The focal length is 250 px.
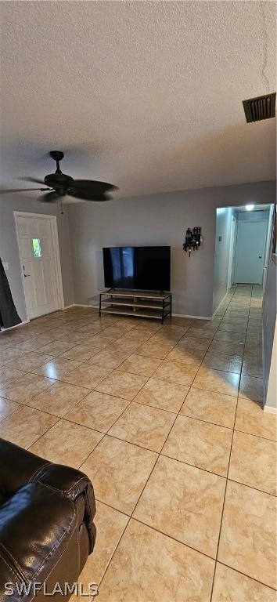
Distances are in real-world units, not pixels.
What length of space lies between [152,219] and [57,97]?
3132 mm

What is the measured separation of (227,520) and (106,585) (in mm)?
655

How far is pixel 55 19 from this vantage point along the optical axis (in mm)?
1024

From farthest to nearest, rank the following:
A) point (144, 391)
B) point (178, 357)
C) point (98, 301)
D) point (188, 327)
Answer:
point (98, 301), point (188, 327), point (178, 357), point (144, 391)

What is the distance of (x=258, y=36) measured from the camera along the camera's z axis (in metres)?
1.12

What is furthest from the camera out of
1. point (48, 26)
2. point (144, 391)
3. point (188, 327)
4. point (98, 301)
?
point (98, 301)

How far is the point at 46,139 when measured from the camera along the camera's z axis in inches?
85.0

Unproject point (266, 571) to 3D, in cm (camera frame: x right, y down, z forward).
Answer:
(57, 120, 112)

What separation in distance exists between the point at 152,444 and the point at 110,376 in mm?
1024

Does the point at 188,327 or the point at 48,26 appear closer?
the point at 48,26

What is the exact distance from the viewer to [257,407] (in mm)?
2164

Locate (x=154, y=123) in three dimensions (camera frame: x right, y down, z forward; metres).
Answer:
(0.12, -1.35, 1.92)

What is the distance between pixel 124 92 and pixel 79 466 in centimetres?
236

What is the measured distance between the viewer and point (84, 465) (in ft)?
5.45

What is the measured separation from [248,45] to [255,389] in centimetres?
247

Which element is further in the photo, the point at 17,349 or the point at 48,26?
the point at 17,349

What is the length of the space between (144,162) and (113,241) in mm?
2325

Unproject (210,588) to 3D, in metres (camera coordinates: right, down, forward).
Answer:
(0.30, 1.21, 1.07)

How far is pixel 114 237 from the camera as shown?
16.5 ft

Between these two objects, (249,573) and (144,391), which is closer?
(249,573)

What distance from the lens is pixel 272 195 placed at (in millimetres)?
3707

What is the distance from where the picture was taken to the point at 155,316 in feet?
14.7

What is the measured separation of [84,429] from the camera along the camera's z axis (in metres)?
1.98
